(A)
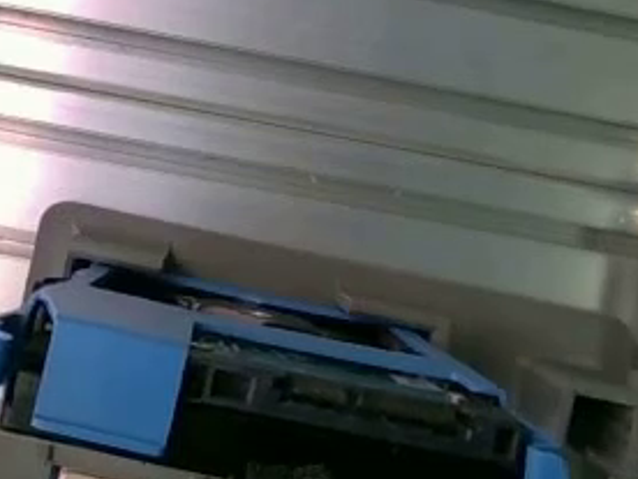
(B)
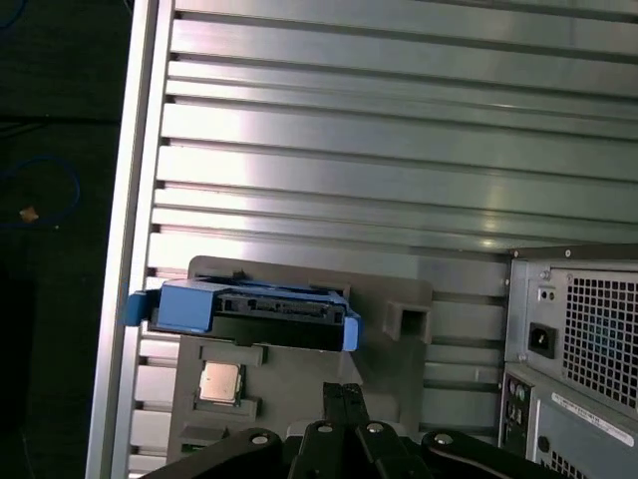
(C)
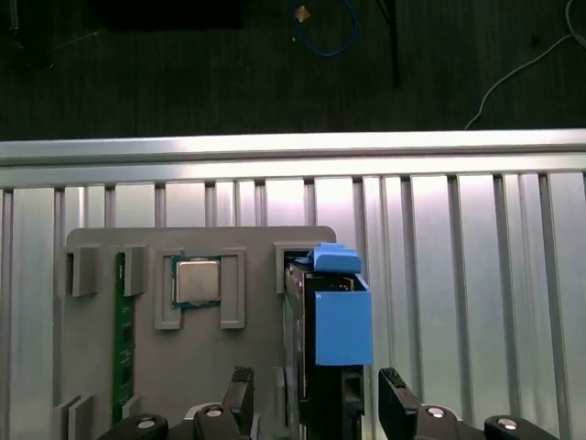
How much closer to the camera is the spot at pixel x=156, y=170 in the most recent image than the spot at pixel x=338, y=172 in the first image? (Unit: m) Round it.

0.05 m

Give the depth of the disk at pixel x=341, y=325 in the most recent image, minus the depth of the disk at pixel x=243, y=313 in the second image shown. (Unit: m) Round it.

-0.07 m

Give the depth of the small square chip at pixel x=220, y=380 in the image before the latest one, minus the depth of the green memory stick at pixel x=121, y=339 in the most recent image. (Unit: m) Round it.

0.08 m

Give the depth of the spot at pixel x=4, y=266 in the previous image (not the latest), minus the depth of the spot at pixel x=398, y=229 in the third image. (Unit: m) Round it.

0.87 m

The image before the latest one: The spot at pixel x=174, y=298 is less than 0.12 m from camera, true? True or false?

false

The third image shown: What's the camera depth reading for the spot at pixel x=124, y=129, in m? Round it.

roughly 1.11 m

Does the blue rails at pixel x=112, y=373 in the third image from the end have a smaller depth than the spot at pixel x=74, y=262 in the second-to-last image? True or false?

true

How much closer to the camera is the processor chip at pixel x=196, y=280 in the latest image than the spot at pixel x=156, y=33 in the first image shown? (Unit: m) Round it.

0.06 m

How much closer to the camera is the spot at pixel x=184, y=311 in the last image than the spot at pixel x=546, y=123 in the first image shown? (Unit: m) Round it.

0.07 m

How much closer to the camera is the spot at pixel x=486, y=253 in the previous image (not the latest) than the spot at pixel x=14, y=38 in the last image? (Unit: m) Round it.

0.65 m

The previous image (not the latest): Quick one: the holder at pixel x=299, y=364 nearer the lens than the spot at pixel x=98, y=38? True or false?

true

